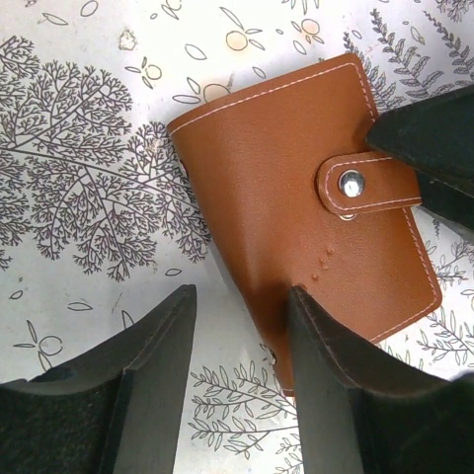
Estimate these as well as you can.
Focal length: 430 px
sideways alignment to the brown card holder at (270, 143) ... 10mm right.
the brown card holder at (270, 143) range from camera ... 147mm.
